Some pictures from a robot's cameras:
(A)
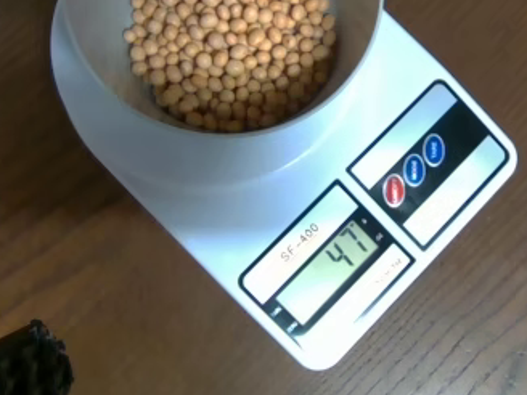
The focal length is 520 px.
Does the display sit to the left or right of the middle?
Right.
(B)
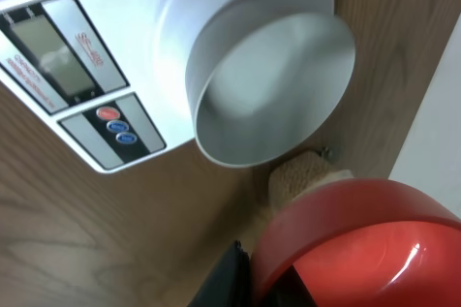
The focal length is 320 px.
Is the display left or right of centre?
Left.
